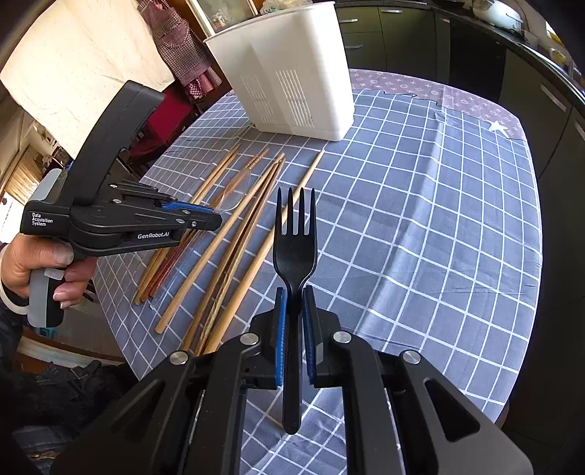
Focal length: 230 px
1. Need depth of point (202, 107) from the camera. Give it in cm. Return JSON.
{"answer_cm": 130.1}
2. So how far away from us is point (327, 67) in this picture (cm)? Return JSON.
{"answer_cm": 15.4}
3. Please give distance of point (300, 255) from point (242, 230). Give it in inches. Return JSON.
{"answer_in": 3.9}
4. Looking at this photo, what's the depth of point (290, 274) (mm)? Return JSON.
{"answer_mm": 128}
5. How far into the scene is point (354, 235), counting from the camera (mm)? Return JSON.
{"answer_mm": 181}
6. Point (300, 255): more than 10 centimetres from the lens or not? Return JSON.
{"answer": true}
